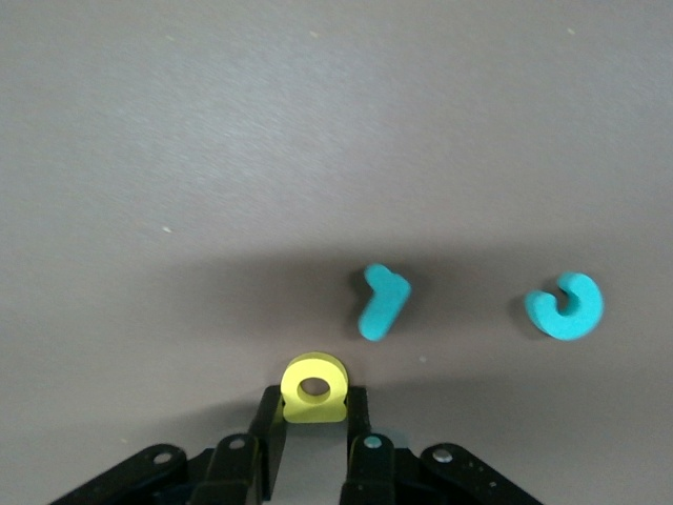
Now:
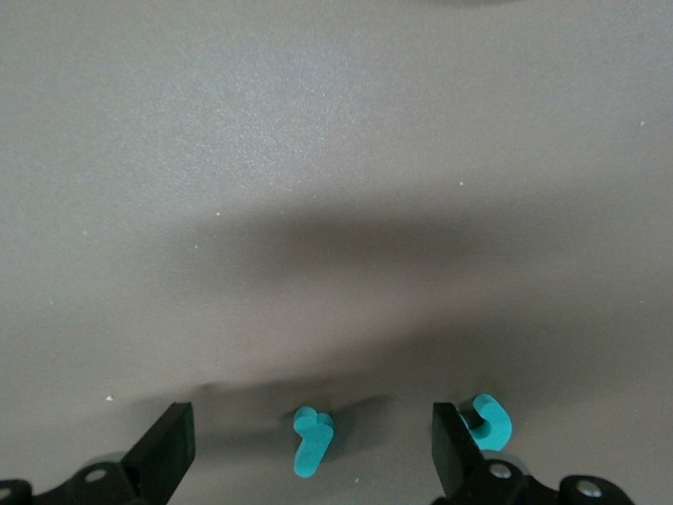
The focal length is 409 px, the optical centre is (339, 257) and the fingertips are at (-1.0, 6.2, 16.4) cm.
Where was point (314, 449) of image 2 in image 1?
[386, 307]
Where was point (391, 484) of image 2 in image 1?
[460, 372]
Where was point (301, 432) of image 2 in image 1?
[373, 284]
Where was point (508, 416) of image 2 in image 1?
[600, 294]
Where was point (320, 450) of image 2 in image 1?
[392, 309]
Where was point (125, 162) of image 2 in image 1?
out of view
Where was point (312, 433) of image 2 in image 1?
[386, 287]
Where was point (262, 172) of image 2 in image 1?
out of view
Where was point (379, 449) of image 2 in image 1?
[452, 329]
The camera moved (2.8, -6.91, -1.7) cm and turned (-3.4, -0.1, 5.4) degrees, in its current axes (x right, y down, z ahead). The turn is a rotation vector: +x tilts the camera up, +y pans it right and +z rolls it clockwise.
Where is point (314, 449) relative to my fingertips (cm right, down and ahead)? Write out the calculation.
Match in image 1: (386, 307)
Lens distortion: small
Corrected for the turn = (386, 307) rotated by (3.4, 0.1, -5.4) degrees = (390, 278)
Shift in y = 278 - 449 = -171 px
Pixels from centre = 278 - 257 = 21 px
Depth = (focal length * move down - pixels from centre * move ahead) / shift = (409 * (-6.91) - 21 * (-1.7)) / (-171) = (-2826.19 - (-35.7)) / (-171) = -2790.49 / (-171) = 16.3 cm
Right of the camera = (x - centre x) * depth / focal length = (314 - 339) * 16.3 / 409 = -1.0 cm
Down from the camera = (y - centre y) * depth / focal length = (449 - 257) * 16.3 / 409 = 7.7 cm
From the fingertips = (right, down, depth) - fingertips = (-1.0, 7.7, 16.3) - (-1.0, 6.2, 16.4) = (0.0, 1.5, -0.1) cm
Between the fingers? maybe
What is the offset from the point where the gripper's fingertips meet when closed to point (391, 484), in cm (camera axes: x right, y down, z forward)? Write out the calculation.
Match in image 1: (460, 372)
Lens distortion: small
Corrected for the turn = (460, 372) rotated by (3.4, 0.1, -5.4) degrees = (468, 335)
Shift in y = 335 - 484 = -149 px
Pixels from centre = 335 - 257 = 78 px
Depth = (focal length * move down - pixels from centre * move ahead) / shift = (409 * (-6.91) - 78 * (-1.7)) / (-149) = (-2826.19 - (-132.6)) / (-149) = -2693.59 / (-149) = 18.1 cm
Right of the camera: about 2.3 cm
Down from the camera: about 10.2 cm
From the fingertips = (right, down, depth) - fingertips = (2.3, 10.2, 18.1) - (-1.0, 6.2, 16.4) = (3.3, 4.0, 1.7) cm
Between the fingers? no
